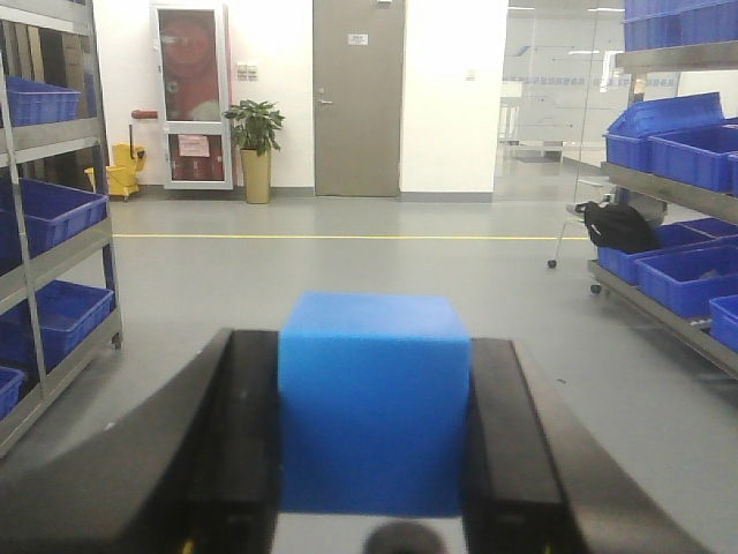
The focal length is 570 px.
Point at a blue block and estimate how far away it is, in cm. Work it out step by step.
Position in the image: (375, 364)
Endpoints: (369, 514), (376, 295)
Size in the image = sqrt((376 - 369)^2 + (514 - 295)^2) = 219 px
Actual size ≈ 3.8 cm
Depth = focal length * actual size / size in the image = 570 * 3.8 / 219 = 9.9 cm
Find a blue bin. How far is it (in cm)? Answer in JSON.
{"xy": [73, 308], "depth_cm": 224.0}
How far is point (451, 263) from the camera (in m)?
3.565
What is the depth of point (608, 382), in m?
2.171
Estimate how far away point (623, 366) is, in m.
2.296
